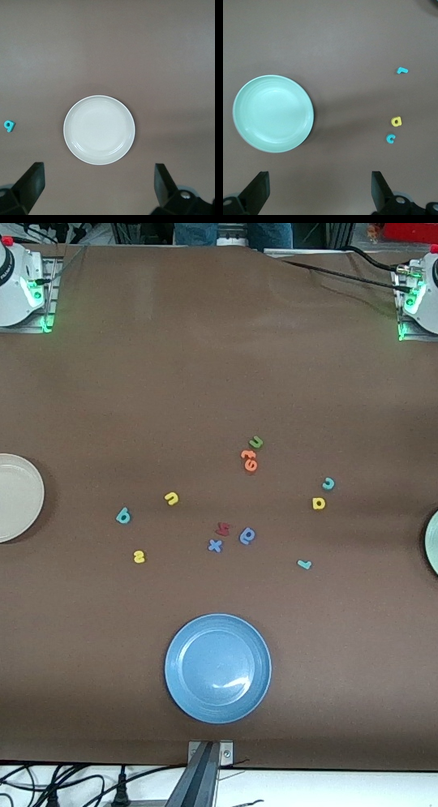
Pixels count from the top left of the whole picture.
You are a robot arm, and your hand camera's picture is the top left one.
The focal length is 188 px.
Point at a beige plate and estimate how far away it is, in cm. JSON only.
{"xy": [99, 130], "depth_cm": 53.9}
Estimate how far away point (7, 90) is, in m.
0.535
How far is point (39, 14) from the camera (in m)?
0.512
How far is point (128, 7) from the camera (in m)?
0.508
